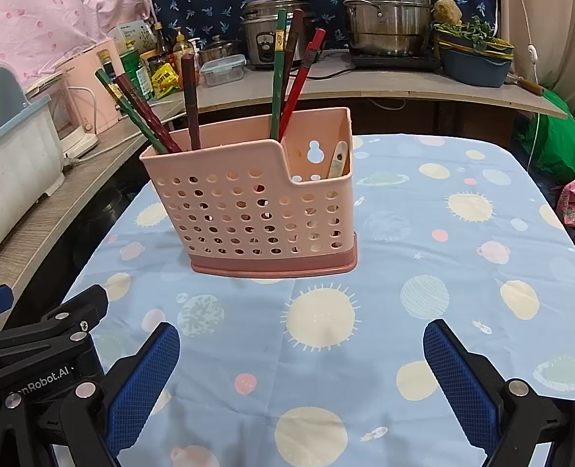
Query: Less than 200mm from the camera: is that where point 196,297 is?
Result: No.
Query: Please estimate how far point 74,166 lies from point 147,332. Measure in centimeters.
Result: 47.6
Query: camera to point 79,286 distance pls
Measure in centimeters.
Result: 34.7
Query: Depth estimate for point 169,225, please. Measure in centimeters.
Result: 41.1
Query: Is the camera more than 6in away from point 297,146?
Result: Yes.
